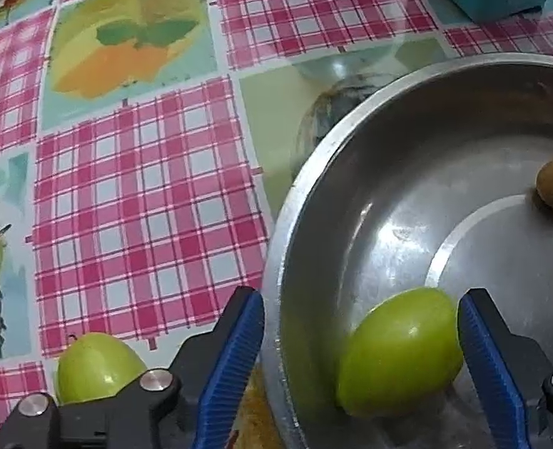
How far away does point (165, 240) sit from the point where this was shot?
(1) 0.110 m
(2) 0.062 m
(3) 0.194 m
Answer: 3
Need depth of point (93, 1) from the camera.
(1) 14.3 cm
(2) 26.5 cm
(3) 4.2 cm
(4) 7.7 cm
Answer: 2
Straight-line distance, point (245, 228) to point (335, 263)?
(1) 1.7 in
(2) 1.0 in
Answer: 1
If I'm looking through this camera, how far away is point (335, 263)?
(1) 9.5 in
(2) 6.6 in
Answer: 2
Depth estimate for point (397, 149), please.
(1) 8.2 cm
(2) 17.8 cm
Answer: 2
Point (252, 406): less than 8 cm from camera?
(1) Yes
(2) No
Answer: 2
